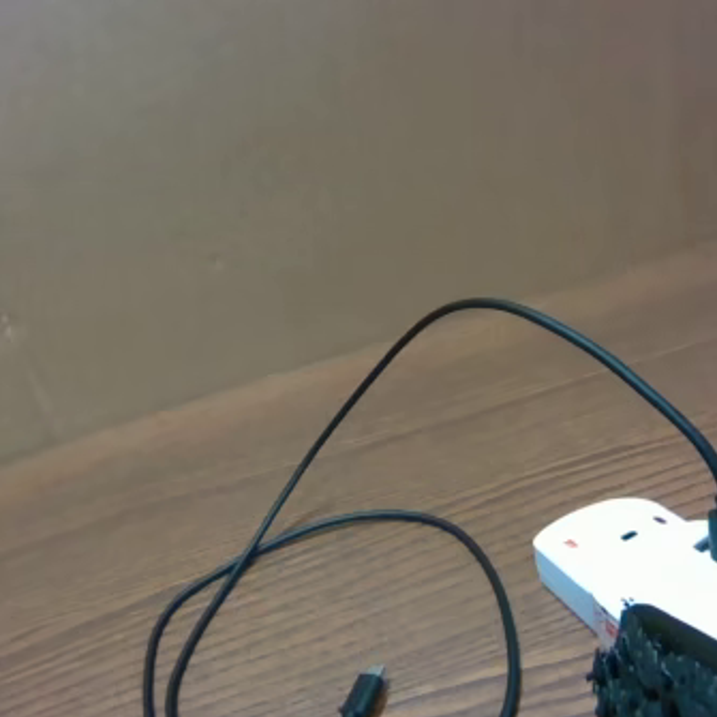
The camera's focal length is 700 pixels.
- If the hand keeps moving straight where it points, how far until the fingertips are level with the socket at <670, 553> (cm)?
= 13.9
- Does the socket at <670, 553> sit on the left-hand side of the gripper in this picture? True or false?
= False
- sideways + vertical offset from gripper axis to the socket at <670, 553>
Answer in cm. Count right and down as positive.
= (14.7, 9.5)
